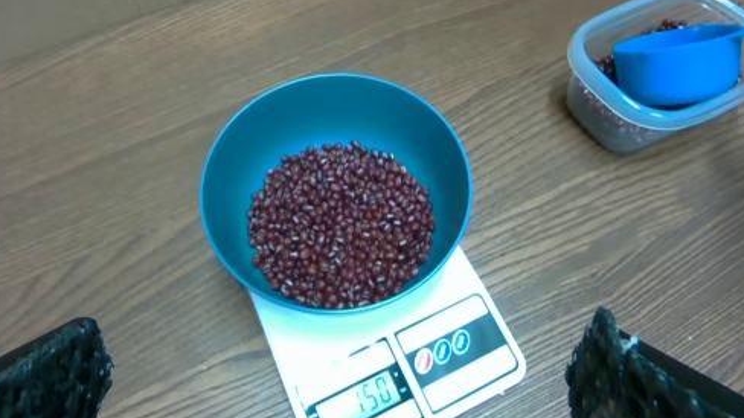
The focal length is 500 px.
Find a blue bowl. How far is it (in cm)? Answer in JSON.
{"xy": [328, 109], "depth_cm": 36.8}
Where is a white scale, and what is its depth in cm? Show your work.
Pixel: (394, 368)
Edges: (282, 379), (506, 329)
Size in pixels = √((506 - 282)² + (379 - 329)²) = 230 px
Real size ≈ 15.6 cm
Depth = focal length × real size / size in pixels = 500 × 15.6 / 230 = 33.9 cm
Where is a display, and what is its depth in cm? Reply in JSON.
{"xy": [369, 397], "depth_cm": 32.0}
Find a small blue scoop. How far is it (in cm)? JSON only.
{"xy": [677, 64], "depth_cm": 36.3}
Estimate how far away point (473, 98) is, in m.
0.468
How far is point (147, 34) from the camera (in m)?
0.526
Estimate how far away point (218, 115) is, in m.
0.467
